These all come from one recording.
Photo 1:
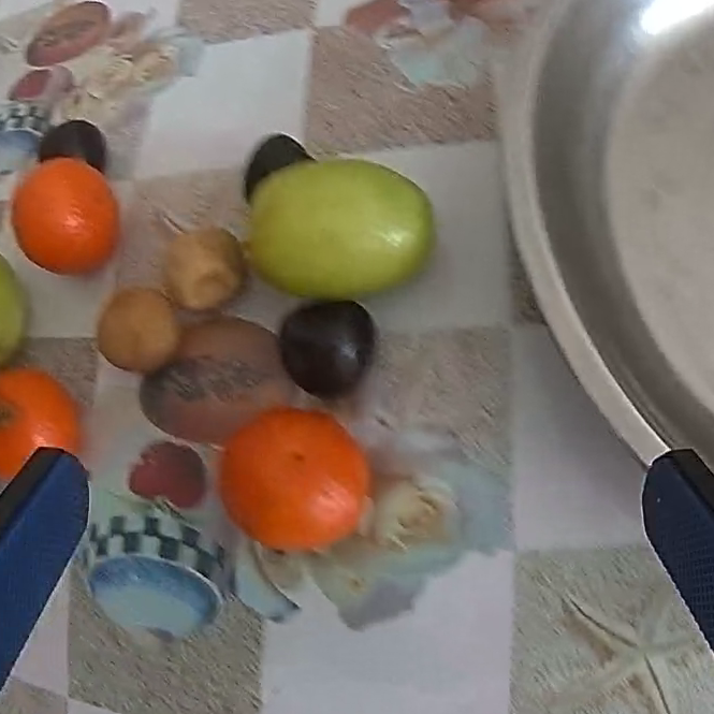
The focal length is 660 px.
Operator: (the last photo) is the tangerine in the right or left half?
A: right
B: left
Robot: B: left
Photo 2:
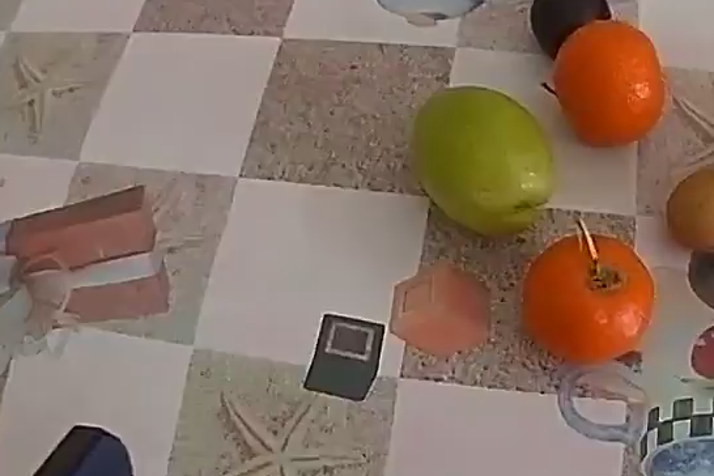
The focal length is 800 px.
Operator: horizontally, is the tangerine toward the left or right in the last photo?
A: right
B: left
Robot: A: right
